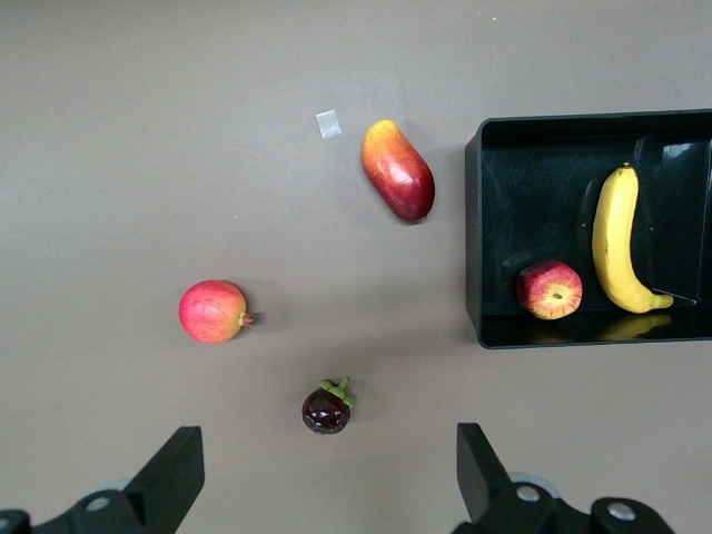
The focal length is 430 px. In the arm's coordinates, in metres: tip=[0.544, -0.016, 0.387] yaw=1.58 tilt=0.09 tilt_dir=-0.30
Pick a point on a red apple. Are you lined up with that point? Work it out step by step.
Red apple: pixel (550, 289)
Spot straight below the gripper: (360, 266)
Error right in the picture ≈ 0.218 m
Error up in the picture ≈ -0.021 m
Picture right, in the arm's axes = (cos(yaw), sin(yaw)) = (cos(1.58), sin(1.58)) = (-0.009, 1.000)
Picture up, in the arm's axes = (-sin(yaw), cos(yaw)) = (-1.000, -0.009)
Move = error right × picture right + error up × picture up = 0.218 × (-0.009, 1.000) + (-0.021) × (-1.000, -0.009) = (0.019, 0.218) m
Goal = tip + move = (0.544, -0.016) + (0.019, 0.218) = (0.563, 0.202) m
Length of the move = √(0.019² + 0.218²) = 0.219 m
Lined up (within 0.02 m)? 0.219 ≥ 0.02, so no
